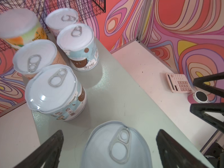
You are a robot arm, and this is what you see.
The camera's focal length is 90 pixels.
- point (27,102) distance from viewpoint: 5 inches
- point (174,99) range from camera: 22 inches
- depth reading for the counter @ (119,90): 8 inches
